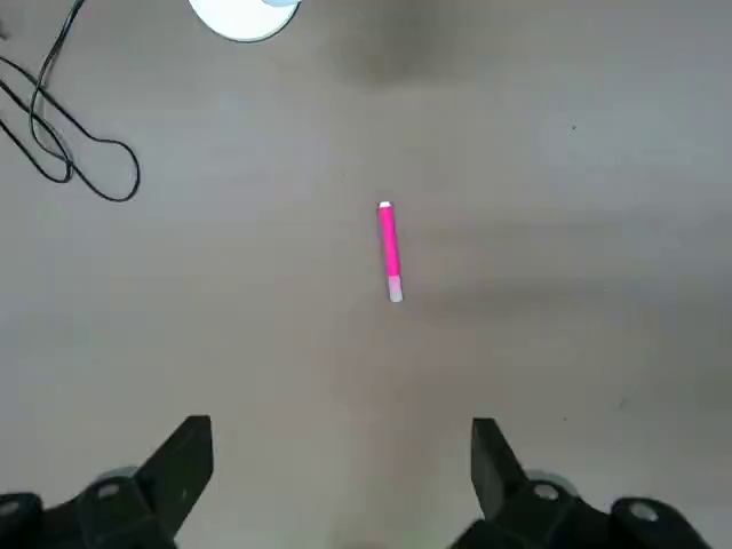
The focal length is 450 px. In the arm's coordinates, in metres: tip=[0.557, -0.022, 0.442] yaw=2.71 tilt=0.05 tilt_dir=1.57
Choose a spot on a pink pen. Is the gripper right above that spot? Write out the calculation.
Pink pen: at (390, 248)
Spot straight below the gripper: (360, 260)
Gap right in the picture: about 0.040 m
Gap up in the picture: about 0.016 m
Picture right, in the arm's axes = (cos(yaw), sin(yaw)) = (cos(2.71), sin(2.71)) = (-0.908, 0.418)
Picture up, in the arm's axes = (-sin(yaw), cos(yaw)) = (-0.418, -0.908)
Move = gap right * picture right + gap up * picture up = 0.040 * (-0.908, 0.418) + 0.016 * (-0.418, -0.908) = (-0.043, 0.002) m
Goal = tip + move = (0.557, -0.022) + (-0.043, 0.002) = (0.514, -0.020) m
Distance to move = sqrt((-0.043)^2 + 0.002^2) = 0.043 m
Lined up (within 0.02 m)? 0.043 >= 0.02, so no
